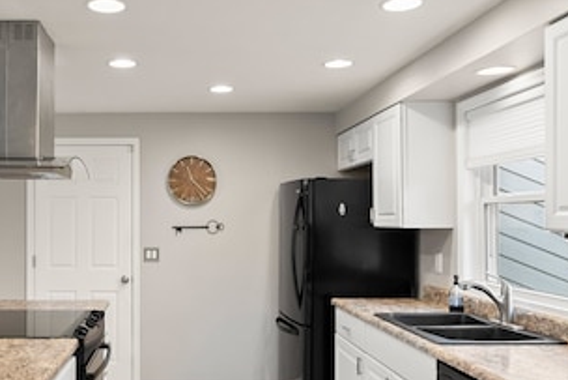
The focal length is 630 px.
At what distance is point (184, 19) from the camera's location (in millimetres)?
2914

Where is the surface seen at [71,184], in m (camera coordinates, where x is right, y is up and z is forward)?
(-1.77, 0.05, 5.08)

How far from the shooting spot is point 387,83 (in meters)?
4.27

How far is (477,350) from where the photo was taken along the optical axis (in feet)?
8.37

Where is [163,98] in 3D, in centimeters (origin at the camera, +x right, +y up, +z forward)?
(-90, 68, 465)

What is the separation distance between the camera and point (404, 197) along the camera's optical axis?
3.95 m

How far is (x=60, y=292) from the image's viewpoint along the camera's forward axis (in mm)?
5000

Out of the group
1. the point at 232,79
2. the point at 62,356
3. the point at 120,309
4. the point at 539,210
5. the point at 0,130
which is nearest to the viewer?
the point at 62,356

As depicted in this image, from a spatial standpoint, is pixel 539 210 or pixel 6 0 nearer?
pixel 6 0

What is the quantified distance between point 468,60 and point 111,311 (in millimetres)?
3402

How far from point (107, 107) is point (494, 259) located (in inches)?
118

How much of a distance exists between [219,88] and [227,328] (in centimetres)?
203

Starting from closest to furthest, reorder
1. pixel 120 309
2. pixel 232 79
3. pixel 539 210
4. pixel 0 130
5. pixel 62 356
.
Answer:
pixel 62 356 → pixel 0 130 → pixel 539 210 → pixel 232 79 → pixel 120 309

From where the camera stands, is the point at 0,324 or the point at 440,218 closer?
the point at 0,324

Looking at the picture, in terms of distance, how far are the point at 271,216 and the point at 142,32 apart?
2532 mm

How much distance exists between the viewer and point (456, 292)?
3.65 metres

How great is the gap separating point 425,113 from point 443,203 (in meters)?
0.55

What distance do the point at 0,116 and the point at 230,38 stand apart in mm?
1210

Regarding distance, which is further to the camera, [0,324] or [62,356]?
[0,324]

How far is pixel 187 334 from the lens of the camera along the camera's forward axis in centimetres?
518

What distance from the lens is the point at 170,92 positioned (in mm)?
4461

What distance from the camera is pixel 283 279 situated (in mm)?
4914

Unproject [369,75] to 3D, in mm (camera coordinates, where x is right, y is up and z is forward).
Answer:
(511, 712, 4180)
